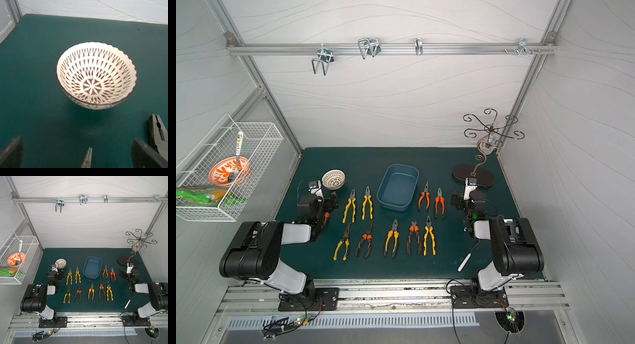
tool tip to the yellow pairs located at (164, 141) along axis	3.4 cm
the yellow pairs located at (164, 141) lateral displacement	10.9 cm to the right
